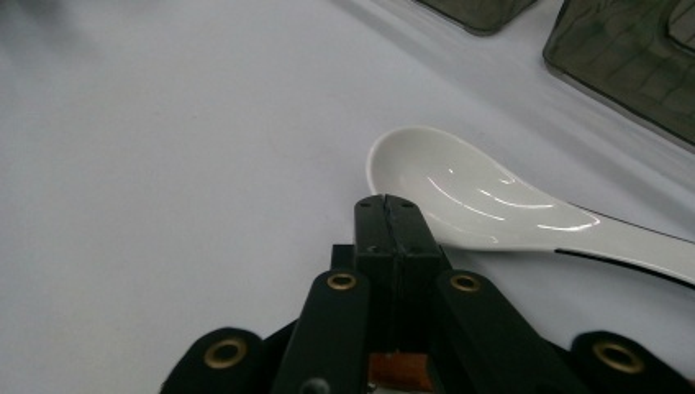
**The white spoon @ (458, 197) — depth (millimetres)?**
Looks like 109 millimetres.

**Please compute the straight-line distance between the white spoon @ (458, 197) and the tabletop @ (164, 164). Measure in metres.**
Straight line: 0.131 metres.

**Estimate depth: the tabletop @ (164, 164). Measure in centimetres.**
The camera is 16.4 centimetres from the tabletop @ (164, 164).

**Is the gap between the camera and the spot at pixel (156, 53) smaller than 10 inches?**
Yes

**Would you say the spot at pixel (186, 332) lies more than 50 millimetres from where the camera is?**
Yes

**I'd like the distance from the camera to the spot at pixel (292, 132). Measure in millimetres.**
About 162 millimetres.

